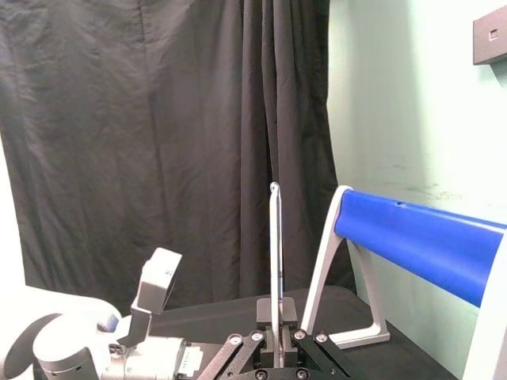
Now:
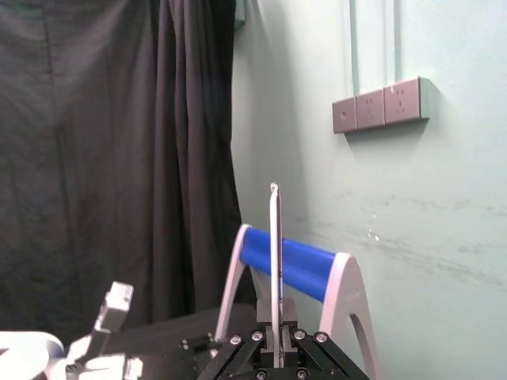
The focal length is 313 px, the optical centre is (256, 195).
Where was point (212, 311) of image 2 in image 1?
[301, 292]
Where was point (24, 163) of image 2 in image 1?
[123, 132]
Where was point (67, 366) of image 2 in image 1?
[110, 346]
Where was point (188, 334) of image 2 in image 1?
hidden
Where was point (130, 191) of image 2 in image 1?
[218, 158]
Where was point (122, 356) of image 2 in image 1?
[179, 342]
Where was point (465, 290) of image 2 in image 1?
out of view
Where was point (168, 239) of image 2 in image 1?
[256, 209]
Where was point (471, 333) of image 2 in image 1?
out of view
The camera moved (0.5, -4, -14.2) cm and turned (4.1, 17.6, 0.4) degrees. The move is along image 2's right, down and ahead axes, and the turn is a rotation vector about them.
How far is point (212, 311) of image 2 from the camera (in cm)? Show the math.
In image 1: (301, 292)
Lens distortion: small
With the camera's turn undone = (301, 292) rotated by (-4.1, -17.6, -0.4) degrees = (205, 318)
Parallax in x = 205 − 212 = -7 px, too small to triangulate
Depth ≈ 85.9 cm
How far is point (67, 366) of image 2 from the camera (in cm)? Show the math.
In image 1: (110, 346)
Lens distortion: small
With the camera's turn undone = (110, 346) rotated by (-4.1, -17.6, -0.4) degrees = (-42, 417)
Parallax in x = -42 − 67 = -109 px
Pixels from centre = -42 − 256 = -298 px
Depth = (focal length × move right − pixels from centre × move ahead) ÷ parallax = (313 × 0.5 − (-298) × (-14.2)) ÷ (-109) = (156.5 − 4231.6) ÷ (-109) = -4075.1 ÷ (-109) = 37.4 cm
